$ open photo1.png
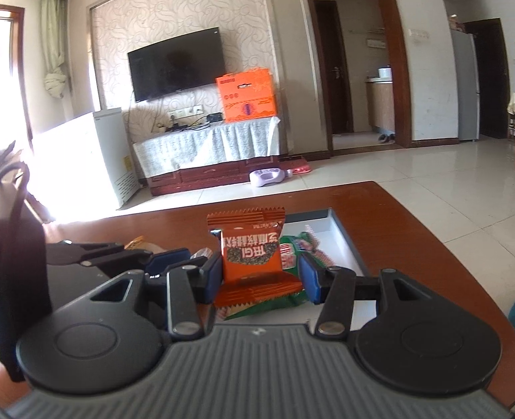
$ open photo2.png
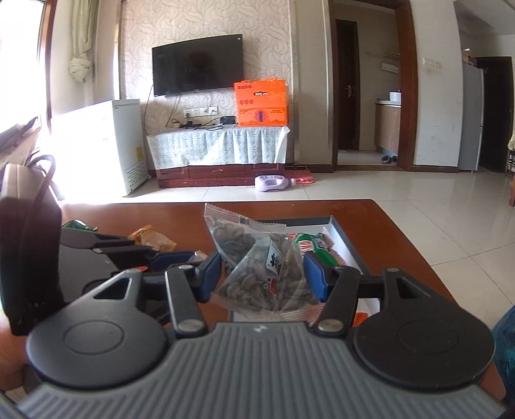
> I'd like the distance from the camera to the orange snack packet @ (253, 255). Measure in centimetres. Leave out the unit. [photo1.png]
13
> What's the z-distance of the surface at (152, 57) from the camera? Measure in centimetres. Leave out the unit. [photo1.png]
188
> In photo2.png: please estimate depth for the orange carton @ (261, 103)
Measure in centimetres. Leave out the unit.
181
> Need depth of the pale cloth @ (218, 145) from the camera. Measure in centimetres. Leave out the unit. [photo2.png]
196
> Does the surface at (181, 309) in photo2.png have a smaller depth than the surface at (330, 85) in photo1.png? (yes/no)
yes
